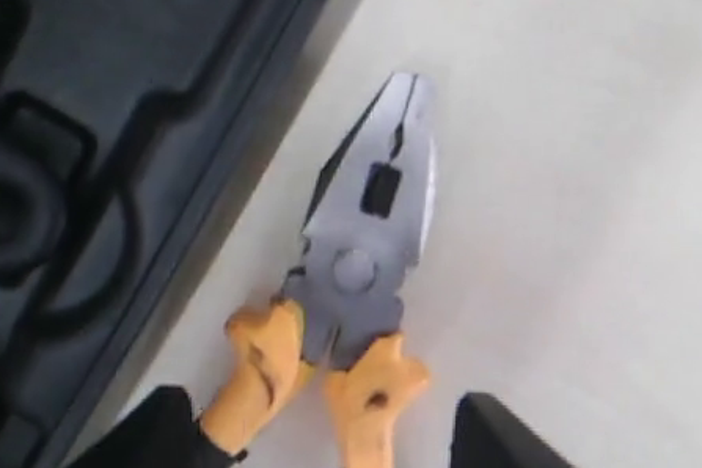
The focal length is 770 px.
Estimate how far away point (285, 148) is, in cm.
17.3
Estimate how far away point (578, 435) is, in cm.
18.7
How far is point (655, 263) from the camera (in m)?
0.181
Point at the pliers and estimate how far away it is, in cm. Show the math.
Location: (366, 245)
Edges: (229, 338), (428, 382)
Size in pixels = sqrt((428 - 229)^2 + (382 - 338)^2) = 204 px
Physical size: about 4.4 cm
Distance = focal length * physical size / size in pixels = 770 * 4.4 / 204 = 16.6 cm
